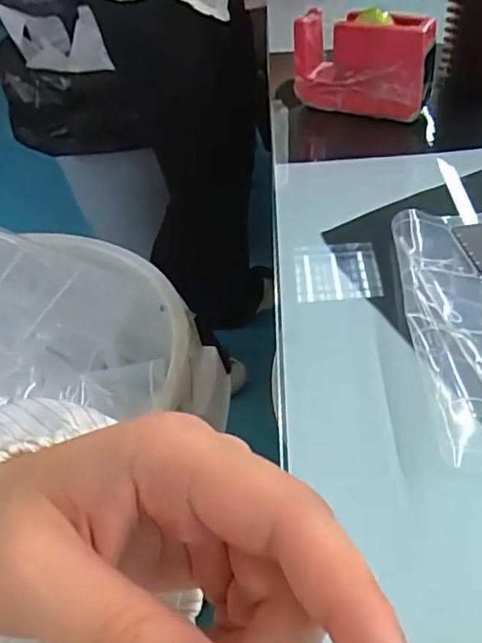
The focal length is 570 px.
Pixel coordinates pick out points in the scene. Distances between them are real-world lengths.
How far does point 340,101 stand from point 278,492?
54.3cm

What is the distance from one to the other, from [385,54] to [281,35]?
658mm

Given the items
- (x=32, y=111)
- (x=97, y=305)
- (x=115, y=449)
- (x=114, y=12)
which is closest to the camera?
(x=115, y=449)

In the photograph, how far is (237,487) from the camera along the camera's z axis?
12.3 cm

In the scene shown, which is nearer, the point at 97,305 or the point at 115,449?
the point at 115,449

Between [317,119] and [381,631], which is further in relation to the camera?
[317,119]

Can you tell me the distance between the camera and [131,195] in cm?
140.2

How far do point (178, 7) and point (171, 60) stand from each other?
0.371ft

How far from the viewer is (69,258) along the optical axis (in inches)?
31.37

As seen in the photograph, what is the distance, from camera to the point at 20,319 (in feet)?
2.71

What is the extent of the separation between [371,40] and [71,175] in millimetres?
1057

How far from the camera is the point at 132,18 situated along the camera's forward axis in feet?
3.29

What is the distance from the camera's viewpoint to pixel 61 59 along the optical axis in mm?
1460

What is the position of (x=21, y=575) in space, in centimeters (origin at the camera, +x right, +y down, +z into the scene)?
(-4.8, 5.7, 13.0)

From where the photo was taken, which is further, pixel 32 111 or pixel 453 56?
pixel 32 111

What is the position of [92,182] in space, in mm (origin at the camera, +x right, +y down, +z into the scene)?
(-337, -316, 1431)

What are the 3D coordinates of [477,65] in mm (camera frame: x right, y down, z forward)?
(250, -267, 599)

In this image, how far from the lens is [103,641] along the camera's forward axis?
4.66 inches

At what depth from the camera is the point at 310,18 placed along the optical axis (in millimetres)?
580

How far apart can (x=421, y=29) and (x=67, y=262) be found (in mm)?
511

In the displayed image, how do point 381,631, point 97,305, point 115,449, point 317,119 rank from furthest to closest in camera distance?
point 97,305
point 317,119
point 115,449
point 381,631

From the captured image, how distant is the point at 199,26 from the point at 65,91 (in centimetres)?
39.9

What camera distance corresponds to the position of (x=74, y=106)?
128.6 cm
